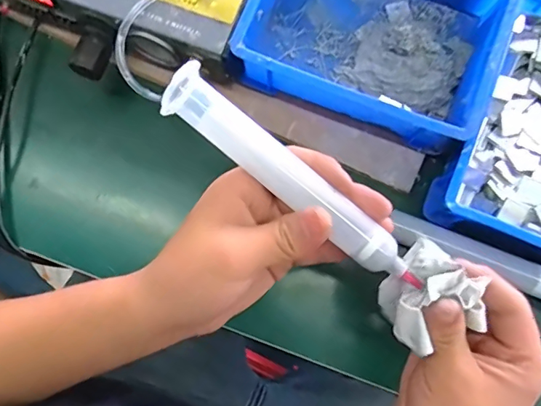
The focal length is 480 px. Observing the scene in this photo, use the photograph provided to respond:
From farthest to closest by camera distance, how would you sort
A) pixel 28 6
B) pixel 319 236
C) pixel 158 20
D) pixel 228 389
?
pixel 228 389, pixel 28 6, pixel 158 20, pixel 319 236

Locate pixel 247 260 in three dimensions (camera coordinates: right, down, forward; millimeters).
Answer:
(-13, 33, 277)

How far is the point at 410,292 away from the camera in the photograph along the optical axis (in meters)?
0.286

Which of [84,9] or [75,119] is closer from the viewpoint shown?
[84,9]

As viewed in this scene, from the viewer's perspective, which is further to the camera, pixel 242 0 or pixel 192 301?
pixel 242 0

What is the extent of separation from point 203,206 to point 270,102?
0.162 metres

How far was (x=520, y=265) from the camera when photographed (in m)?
0.386

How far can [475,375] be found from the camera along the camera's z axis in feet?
0.938

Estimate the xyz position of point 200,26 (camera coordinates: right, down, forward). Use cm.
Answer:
(-5.4, -13.6, 37.2)

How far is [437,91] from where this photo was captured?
1.337 ft

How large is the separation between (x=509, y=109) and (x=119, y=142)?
345 mm

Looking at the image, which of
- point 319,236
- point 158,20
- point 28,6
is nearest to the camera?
point 319,236

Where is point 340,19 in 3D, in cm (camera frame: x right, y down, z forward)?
(6.3, -16.4, 42.9)

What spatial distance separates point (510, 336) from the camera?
0.290 meters

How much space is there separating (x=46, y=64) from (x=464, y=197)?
1.244 feet

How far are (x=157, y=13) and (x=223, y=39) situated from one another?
0.179 feet

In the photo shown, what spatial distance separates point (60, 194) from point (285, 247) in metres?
0.253

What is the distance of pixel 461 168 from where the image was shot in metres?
0.363

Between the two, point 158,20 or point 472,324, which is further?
point 158,20

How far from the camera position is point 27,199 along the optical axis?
42.3 centimetres

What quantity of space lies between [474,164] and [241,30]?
0.707 feet

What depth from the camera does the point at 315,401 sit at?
58.5 centimetres

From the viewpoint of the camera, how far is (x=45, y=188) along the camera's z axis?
428 millimetres
